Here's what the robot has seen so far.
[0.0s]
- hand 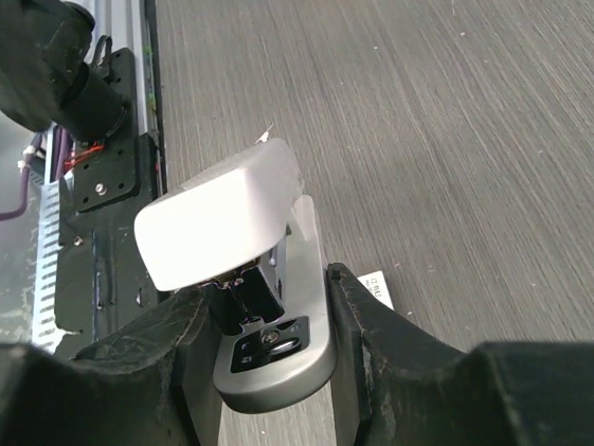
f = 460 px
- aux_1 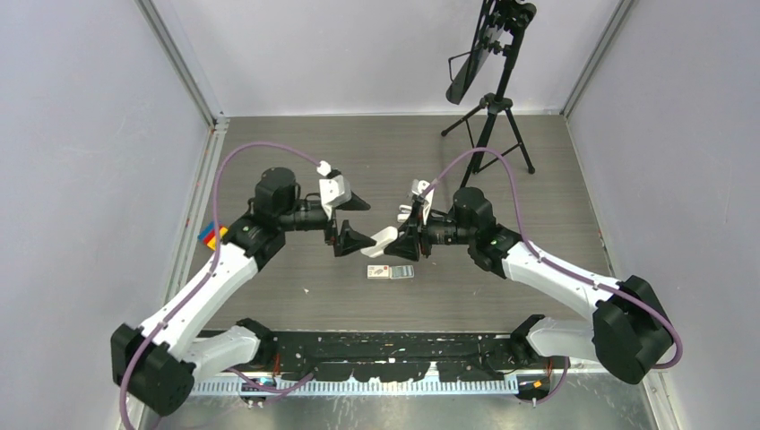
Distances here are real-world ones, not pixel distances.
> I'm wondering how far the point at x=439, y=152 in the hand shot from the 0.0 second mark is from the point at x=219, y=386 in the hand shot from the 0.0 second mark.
11.4 inches
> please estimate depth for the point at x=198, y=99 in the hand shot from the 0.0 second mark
17.8 inches
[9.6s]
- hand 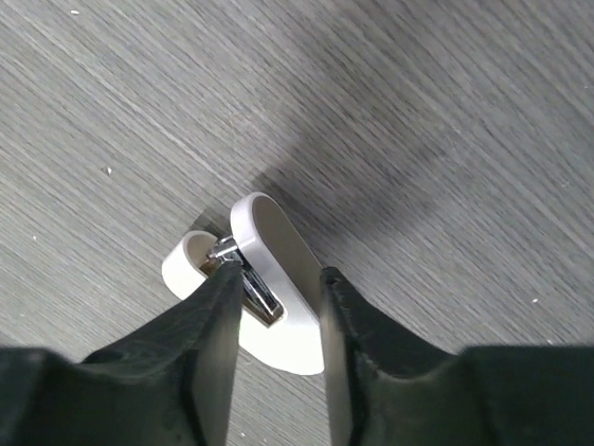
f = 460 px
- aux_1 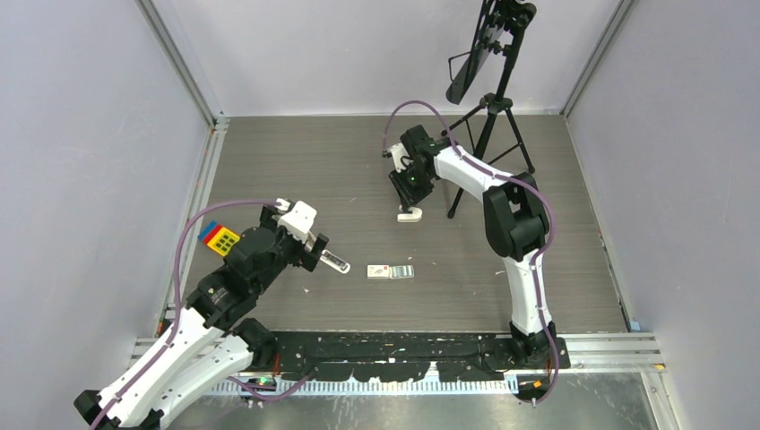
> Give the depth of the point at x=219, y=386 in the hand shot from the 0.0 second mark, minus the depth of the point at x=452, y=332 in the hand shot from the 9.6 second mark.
-3.2 inches
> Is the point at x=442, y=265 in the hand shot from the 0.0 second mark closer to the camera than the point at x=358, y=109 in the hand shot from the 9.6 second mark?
no
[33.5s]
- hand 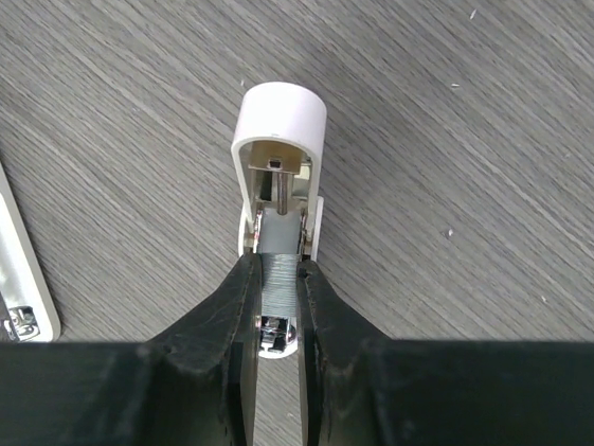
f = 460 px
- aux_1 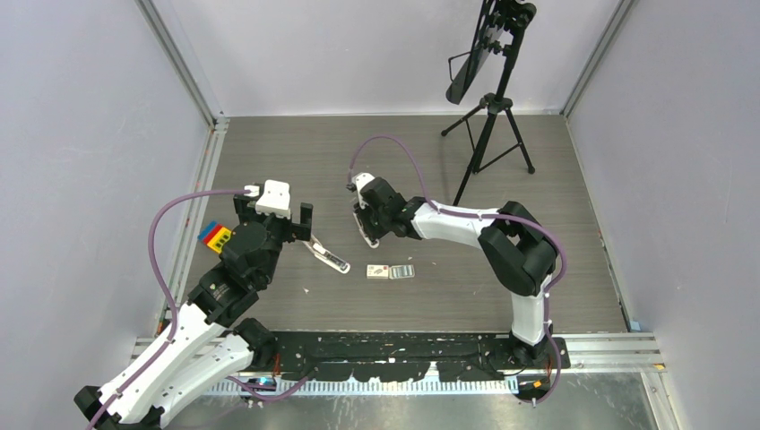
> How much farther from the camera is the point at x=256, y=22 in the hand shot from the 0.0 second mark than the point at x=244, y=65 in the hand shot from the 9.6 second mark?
12.9 inches
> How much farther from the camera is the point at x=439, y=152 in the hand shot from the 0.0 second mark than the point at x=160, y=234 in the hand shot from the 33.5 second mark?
6.4 inches
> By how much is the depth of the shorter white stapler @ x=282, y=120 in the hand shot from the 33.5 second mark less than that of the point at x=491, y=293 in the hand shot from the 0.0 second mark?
7.4 inches
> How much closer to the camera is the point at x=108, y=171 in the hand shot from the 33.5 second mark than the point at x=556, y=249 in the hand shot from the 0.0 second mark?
4.5 inches
